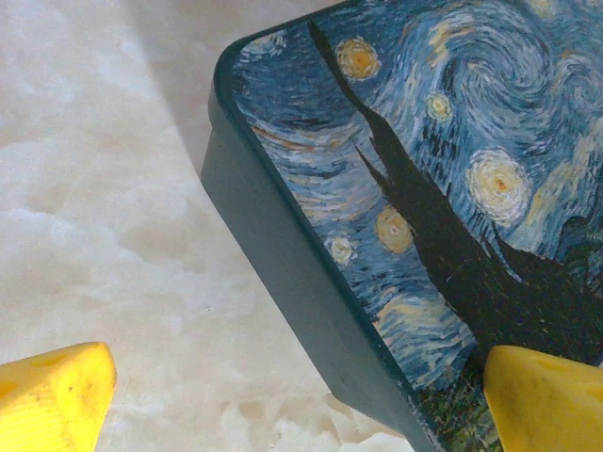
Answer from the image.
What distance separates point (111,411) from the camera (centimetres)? 13.1 cm
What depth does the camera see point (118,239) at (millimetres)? 142 mm
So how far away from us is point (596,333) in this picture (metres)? 0.108 m
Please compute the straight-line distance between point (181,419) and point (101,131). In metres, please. 0.116 m
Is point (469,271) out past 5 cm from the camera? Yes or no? yes
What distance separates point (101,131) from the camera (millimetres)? 148 mm
